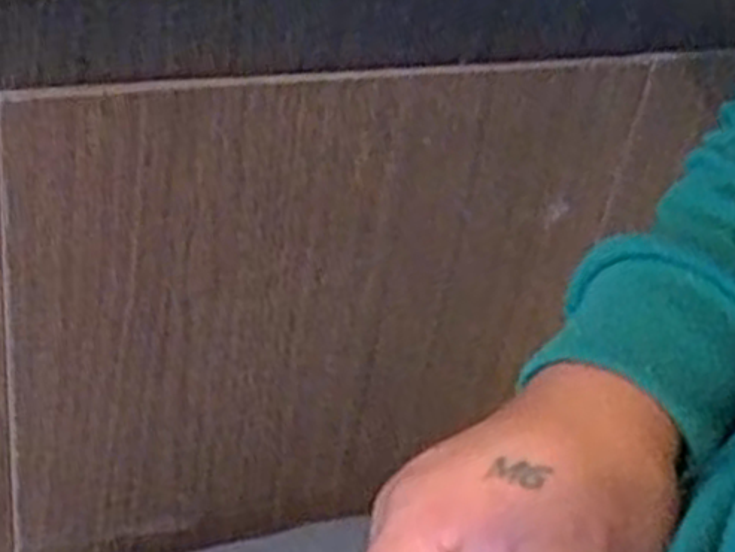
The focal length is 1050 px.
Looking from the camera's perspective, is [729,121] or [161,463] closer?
[729,121]

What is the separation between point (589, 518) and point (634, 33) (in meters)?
0.286

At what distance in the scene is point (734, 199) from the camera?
0.393 meters

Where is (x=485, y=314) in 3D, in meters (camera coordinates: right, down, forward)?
(0.062, 0.019, 0.585)

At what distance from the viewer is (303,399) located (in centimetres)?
57.8

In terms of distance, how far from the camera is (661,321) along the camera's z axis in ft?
1.192

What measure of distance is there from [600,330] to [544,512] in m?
0.078

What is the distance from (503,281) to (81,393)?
0.749 feet

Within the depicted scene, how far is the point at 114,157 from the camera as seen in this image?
443 mm

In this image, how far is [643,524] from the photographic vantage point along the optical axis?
317 millimetres

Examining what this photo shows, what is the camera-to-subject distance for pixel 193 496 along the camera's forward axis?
0.596m

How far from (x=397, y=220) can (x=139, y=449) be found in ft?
0.611

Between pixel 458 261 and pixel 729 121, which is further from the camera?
pixel 458 261

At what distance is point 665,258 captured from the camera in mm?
381

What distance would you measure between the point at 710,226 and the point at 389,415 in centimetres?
26.1

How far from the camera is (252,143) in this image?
464 millimetres

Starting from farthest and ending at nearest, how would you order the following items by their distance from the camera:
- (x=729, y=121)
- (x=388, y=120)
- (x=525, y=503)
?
(x=388, y=120)
(x=729, y=121)
(x=525, y=503)

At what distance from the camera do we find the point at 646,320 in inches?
14.37

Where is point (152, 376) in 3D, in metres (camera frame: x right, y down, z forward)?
(-0.110, 0.051, 0.533)

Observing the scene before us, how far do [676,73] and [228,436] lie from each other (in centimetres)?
29.7

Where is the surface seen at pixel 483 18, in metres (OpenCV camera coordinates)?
(0.054, -0.120, 0.494)

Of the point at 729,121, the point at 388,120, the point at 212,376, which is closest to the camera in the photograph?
the point at 729,121
